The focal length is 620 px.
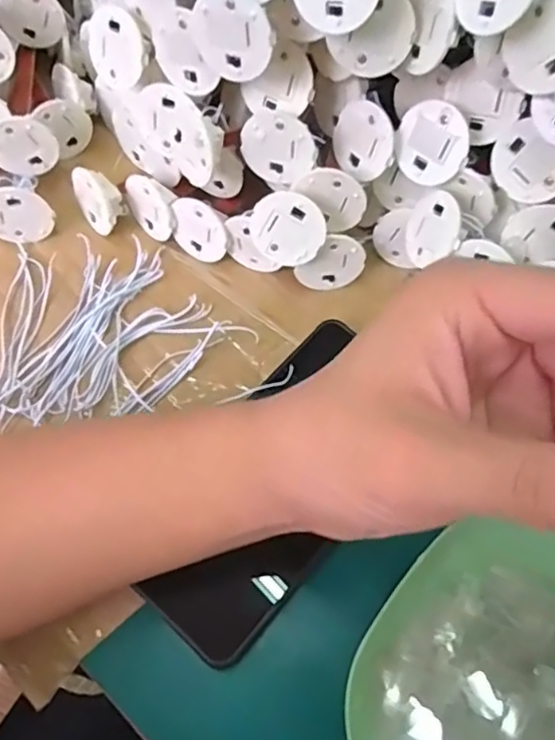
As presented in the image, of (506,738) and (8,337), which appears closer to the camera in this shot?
(506,738)

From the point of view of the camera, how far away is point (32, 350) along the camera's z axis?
0.338 meters

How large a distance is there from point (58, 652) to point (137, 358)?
0.146 meters

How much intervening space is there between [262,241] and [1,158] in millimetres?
171

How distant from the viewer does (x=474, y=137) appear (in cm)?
30.2

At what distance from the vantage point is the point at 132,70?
0.323 m

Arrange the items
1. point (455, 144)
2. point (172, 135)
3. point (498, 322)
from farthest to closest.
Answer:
point (172, 135)
point (455, 144)
point (498, 322)

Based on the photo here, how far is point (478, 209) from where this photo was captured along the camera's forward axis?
312 millimetres

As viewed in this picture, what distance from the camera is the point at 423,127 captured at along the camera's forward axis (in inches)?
11.94

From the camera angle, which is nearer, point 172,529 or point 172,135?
point 172,529

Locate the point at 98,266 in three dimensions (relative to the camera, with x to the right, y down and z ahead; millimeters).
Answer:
(-102, -59, 356)

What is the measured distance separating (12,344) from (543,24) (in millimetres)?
297

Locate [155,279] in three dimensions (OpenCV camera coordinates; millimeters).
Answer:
(-69, -51, 353)

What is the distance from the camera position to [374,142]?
31.3 centimetres

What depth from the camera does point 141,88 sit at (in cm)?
32.6

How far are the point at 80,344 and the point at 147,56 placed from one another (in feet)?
0.497

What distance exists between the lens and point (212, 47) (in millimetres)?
286

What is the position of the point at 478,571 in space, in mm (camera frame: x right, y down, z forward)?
(90, 91, 276)

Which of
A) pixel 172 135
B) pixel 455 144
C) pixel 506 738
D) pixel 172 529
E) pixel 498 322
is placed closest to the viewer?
pixel 498 322

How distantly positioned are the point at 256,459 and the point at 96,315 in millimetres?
191

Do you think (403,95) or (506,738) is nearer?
(506,738)

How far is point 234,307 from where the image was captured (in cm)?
35.0

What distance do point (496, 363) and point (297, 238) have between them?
0.168 m
